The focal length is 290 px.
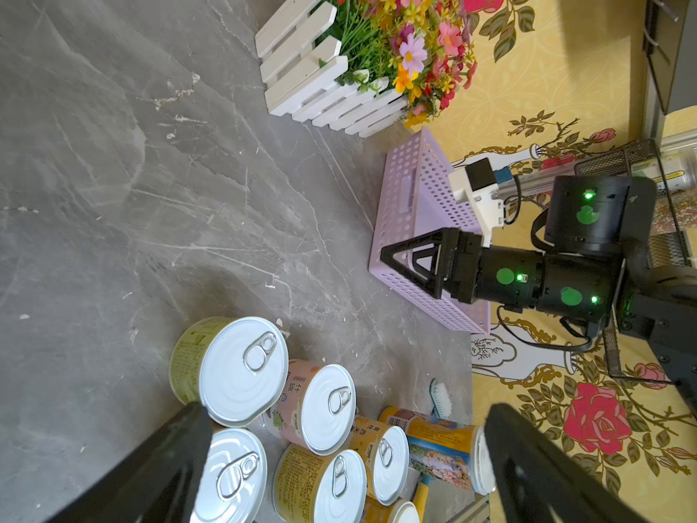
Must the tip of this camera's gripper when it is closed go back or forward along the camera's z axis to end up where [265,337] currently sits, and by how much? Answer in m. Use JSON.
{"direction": "forward", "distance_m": 0.146}

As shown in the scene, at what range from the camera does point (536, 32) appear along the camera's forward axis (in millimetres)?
469

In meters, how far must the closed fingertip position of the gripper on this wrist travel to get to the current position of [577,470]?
0.061

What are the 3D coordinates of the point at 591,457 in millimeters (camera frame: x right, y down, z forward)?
(506, 382, 628)

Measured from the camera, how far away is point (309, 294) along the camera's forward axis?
364mm

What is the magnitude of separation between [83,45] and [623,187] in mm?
440

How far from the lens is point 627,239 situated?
0.244 metres

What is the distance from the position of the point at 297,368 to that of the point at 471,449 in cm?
22.7

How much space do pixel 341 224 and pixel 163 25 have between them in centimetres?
27.6

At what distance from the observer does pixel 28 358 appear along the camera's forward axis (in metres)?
0.181

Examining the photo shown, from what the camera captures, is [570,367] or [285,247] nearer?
[285,247]

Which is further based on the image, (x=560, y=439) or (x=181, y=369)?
(x=560, y=439)

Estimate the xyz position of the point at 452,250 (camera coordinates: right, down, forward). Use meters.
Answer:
(0.099, -0.010, 0.280)

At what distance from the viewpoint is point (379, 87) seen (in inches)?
13.47

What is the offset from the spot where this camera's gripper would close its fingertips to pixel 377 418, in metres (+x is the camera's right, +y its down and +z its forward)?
(0.044, 0.169, 0.342)

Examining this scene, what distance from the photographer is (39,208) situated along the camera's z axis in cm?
19.1

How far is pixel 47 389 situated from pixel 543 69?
762 millimetres

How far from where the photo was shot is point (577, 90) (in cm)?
56.1

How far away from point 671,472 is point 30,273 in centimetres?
95.0

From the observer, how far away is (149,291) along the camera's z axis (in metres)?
0.235

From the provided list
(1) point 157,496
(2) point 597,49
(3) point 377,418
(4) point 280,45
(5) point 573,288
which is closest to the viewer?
(1) point 157,496

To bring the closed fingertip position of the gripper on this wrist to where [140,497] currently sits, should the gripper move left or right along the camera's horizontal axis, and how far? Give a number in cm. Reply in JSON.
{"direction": "left", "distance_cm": 4.8}

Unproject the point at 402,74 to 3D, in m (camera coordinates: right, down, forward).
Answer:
(0.056, -0.185, 0.304)

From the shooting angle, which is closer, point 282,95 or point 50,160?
point 50,160

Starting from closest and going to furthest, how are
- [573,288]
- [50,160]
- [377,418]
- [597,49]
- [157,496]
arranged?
[157,496]
[50,160]
[573,288]
[377,418]
[597,49]

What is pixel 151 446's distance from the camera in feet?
0.249

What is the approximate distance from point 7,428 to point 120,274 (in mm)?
101
